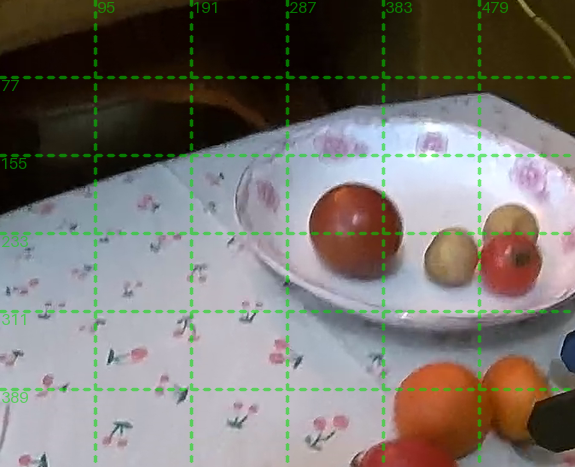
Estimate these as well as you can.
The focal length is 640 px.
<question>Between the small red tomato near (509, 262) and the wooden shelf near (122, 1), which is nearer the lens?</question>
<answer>The small red tomato</answer>
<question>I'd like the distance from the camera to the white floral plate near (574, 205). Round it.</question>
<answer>31 centimeters</answer>
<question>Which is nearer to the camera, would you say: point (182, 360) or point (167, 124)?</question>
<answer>Point (182, 360)</answer>
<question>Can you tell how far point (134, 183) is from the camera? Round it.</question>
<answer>39 centimeters</answer>
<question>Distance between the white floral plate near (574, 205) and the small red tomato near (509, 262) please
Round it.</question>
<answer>7 centimeters</answer>
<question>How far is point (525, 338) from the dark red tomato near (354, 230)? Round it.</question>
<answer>9 centimeters</answer>
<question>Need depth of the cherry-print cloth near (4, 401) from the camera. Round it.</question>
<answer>24 centimeters</answer>
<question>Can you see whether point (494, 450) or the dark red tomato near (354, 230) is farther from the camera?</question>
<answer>The dark red tomato near (354, 230)</answer>
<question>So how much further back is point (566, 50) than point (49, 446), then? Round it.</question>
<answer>28 centimeters</answer>
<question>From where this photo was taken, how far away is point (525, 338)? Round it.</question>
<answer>27 centimeters</answer>
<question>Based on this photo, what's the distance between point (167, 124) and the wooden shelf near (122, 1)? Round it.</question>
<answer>14 centimeters</answer>
